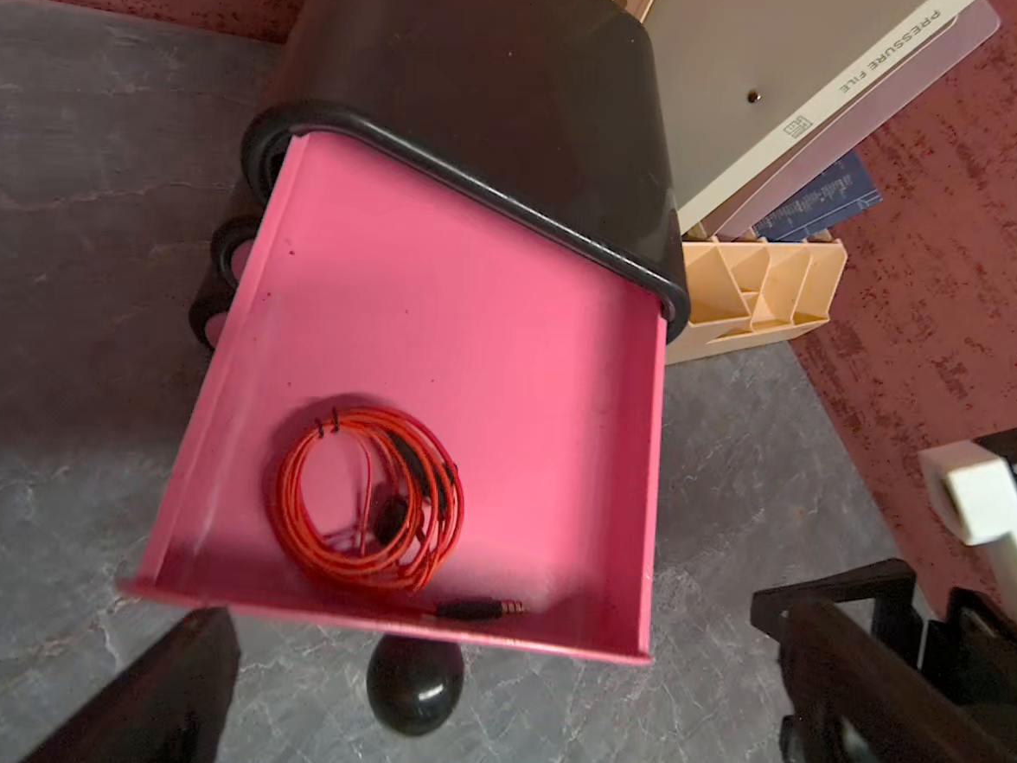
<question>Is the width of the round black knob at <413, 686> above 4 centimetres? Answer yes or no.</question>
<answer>No.</answer>
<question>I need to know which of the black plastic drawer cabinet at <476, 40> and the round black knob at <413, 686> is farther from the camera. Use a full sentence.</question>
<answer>Between the black plastic drawer cabinet at <476, 40> and the round black knob at <413, 686>, the object deeper in the scene is the black plastic drawer cabinet.</answer>
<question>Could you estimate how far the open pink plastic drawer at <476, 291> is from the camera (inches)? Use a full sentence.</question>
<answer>The distance between the lens and the open pink plastic drawer at <476, 291> is 10.0 inches.</answer>
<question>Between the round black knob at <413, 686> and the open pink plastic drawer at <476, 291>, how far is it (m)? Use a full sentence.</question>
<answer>Measured point to point, the open pink plastic drawer at <476, 291> and the round black knob at <413, 686> are 0.137 metres apart.</answer>
